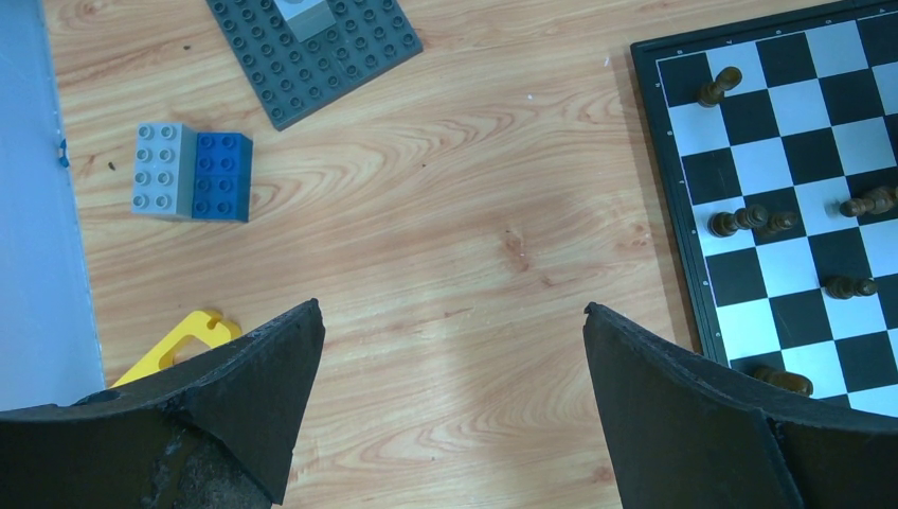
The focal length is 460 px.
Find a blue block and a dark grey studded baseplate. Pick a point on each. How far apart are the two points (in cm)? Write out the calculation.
Blue block: at (222, 180), depth: about 32.8 cm
Dark grey studded baseplate: at (304, 73), depth: about 34.5 cm
Gap across the image: about 9.9 cm
Depth gap = 34.5 - 32.8 = 1.7 cm
Total distance = sqrt(gap across the image^2 + depth gap^2) = sqrt(9.9^2 + 1.7^2) = 10.0 cm
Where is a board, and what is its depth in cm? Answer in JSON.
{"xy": [787, 148], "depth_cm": 31.4}
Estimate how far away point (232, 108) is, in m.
0.35
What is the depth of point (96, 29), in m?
0.36
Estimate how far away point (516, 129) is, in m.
0.34
